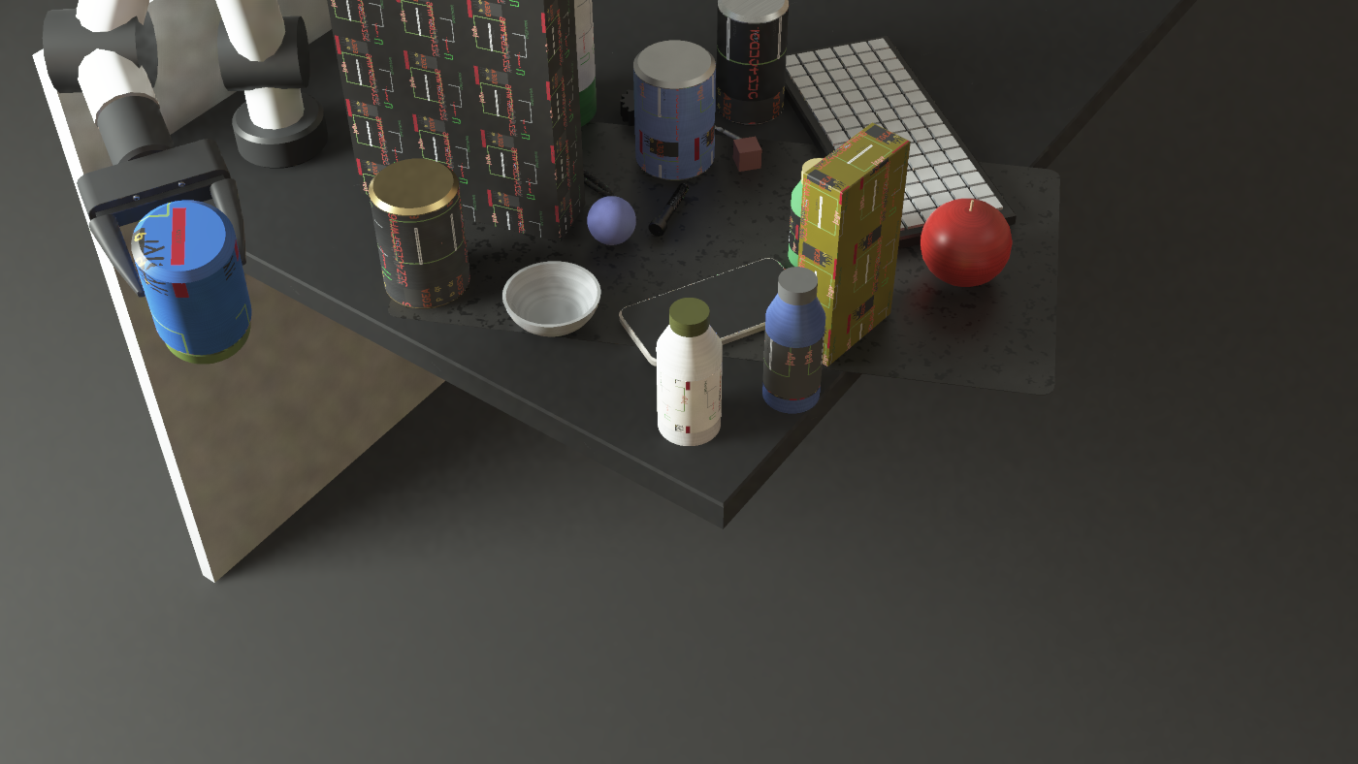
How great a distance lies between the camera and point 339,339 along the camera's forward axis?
1.995 meters

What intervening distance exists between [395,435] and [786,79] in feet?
2.587

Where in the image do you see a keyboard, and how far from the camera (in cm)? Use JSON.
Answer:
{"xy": [897, 104], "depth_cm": 160.7}

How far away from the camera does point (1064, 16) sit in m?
1.745

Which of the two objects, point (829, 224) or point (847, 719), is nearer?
point (829, 224)

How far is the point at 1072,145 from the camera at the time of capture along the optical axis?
2.587 m

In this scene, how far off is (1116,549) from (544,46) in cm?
104.2

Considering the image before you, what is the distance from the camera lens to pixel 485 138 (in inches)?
56.52

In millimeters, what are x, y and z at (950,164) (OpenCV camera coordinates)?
(250, -201, 1540)

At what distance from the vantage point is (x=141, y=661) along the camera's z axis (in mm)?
1908

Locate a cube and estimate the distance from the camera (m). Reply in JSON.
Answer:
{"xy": [747, 153], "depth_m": 1.548}

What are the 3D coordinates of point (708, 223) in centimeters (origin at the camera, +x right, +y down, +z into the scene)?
(2.7, -14.3, 150.8)

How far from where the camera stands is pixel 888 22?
173.8 cm

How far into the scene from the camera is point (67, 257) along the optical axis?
2.408 meters

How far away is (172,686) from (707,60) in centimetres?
95.1

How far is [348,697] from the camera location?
6.144 feet

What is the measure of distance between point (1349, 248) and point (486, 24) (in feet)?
5.080

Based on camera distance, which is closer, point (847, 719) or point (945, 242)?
point (945, 242)
